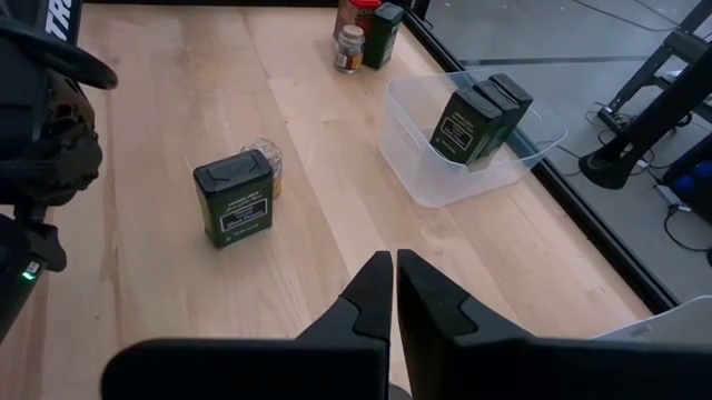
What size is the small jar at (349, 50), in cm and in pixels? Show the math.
Physical span ~ 6.6 cm
Edge pixels: (347, 72), (352, 25)
Apparent span = sqrt((352 - 347)**2 + (72 - 25)**2) = 47 px
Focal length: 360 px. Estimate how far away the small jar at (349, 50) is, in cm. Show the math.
Distance = focal length * physical span / apparent span = 360 * 6.6 / 47 = 50.6 cm
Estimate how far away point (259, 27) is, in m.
0.583
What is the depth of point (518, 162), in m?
0.420
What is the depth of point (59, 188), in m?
0.177
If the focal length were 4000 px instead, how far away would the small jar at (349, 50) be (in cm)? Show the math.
Distance = focal length * physical span / apparent span = 4000 * 6.6 / 47 = 561.7 cm
